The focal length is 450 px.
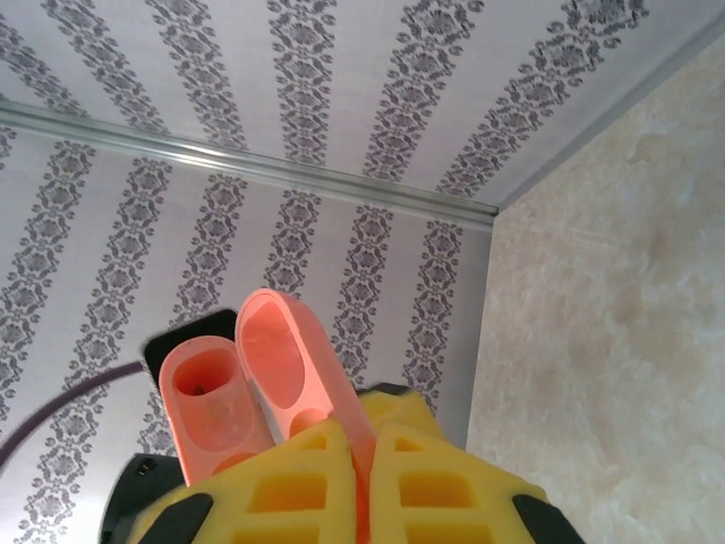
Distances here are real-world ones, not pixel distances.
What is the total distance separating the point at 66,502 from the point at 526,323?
28.79 inches

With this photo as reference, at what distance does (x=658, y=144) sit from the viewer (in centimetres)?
38.3

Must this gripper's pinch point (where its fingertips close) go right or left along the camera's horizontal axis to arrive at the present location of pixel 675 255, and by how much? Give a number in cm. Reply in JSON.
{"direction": "right", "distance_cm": 24.0}

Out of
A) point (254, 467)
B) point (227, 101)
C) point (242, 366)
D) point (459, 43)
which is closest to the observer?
point (254, 467)

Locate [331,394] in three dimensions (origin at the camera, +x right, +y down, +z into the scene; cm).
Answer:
(-0.6, 2.4, 9.0)

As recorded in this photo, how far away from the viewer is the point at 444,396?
0.772 meters

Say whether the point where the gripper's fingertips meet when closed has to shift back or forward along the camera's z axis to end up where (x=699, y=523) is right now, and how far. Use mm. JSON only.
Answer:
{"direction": "forward", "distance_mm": 183}

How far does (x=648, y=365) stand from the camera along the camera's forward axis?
34.4 cm

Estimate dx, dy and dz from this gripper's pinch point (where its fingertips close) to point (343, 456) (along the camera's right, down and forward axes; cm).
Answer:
(-0.4, -0.5, -1.9)

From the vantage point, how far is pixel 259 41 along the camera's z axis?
50.1 cm

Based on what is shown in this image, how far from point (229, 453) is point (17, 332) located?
79.6 centimetres

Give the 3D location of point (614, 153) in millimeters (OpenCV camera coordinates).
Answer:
(254, -124, 445)

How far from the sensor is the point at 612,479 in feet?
1.177

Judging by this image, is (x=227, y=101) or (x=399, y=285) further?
(x=399, y=285)

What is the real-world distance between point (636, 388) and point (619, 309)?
7.2 centimetres

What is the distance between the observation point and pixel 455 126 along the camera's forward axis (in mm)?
592

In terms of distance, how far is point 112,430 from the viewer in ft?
2.305

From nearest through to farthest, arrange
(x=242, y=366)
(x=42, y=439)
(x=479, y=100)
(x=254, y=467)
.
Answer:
(x=254, y=467)
(x=242, y=366)
(x=479, y=100)
(x=42, y=439)

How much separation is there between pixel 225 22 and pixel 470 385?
25.63 inches

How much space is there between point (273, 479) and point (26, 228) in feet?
2.894

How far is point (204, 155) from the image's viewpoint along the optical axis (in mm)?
785

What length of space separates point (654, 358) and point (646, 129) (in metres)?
0.210

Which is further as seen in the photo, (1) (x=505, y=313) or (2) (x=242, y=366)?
(1) (x=505, y=313)

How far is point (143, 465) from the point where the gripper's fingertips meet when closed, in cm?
20.0

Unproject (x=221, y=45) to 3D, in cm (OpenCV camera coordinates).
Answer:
(-16.7, -27.2, 52.1)

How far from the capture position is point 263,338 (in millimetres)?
118

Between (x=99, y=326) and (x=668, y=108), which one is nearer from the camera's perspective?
(x=668, y=108)
